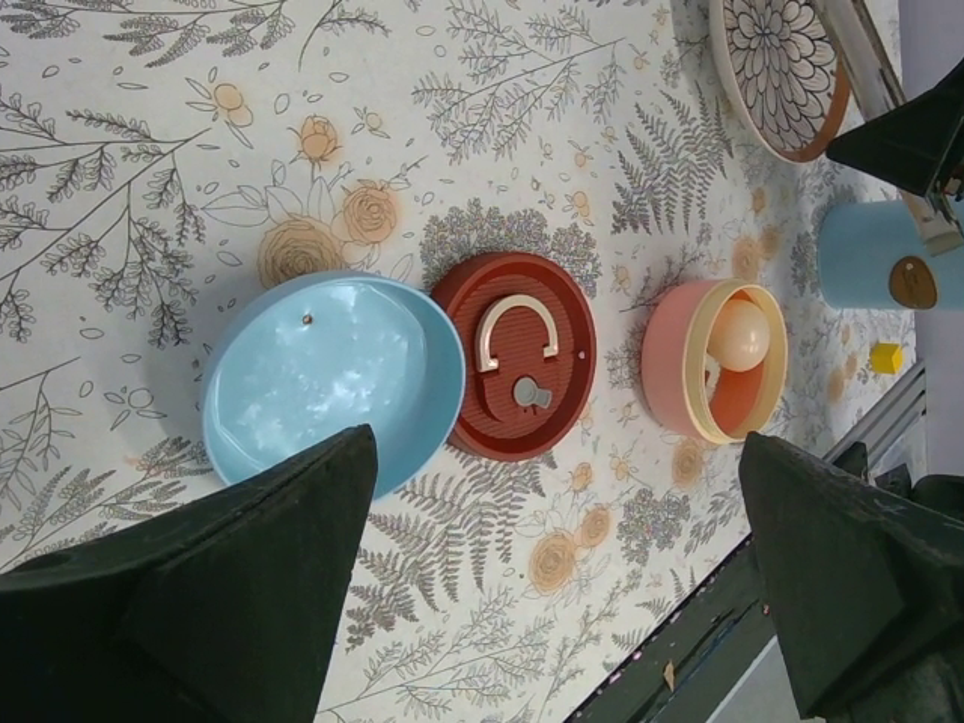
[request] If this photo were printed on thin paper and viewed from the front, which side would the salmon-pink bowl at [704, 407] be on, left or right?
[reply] right
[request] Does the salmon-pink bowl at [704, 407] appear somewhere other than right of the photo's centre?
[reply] no
